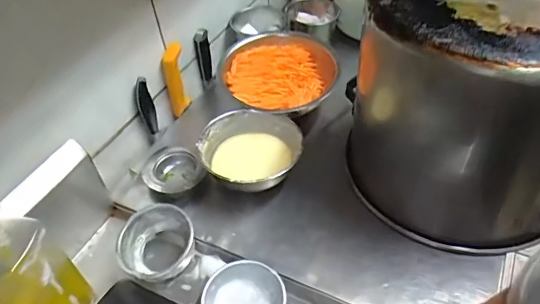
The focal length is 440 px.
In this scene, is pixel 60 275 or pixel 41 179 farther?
pixel 41 179

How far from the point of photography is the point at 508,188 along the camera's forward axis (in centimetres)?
61.6

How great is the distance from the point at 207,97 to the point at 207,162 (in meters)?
0.268

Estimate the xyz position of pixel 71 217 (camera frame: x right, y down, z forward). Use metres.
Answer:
(-0.308, 0.102, 0.681)

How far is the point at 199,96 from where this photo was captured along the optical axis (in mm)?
917

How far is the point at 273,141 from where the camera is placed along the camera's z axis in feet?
2.466

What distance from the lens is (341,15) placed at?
97.9 centimetres

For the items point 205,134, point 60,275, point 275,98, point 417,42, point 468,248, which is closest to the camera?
point 417,42

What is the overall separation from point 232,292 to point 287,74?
1.438ft

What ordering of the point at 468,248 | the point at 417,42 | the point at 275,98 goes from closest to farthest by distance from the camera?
the point at 417,42
the point at 468,248
the point at 275,98

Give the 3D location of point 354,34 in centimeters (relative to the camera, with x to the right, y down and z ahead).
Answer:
(19.4, -26.8, 100.6)

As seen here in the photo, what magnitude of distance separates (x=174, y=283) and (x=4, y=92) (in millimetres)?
374

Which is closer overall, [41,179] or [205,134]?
[41,179]

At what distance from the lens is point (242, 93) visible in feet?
2.778

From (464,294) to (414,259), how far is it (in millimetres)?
77

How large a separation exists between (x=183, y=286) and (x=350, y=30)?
0.676 meters

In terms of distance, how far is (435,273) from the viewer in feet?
2.010

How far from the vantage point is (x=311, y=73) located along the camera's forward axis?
2.855ft

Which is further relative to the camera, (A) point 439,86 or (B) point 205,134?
(B) point 205,134

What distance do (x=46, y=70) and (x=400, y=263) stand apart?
60.4cm

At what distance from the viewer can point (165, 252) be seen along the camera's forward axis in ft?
2.207

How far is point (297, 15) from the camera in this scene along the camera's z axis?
3.328 ft

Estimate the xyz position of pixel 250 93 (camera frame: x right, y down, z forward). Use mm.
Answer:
(-39, -112, 848)
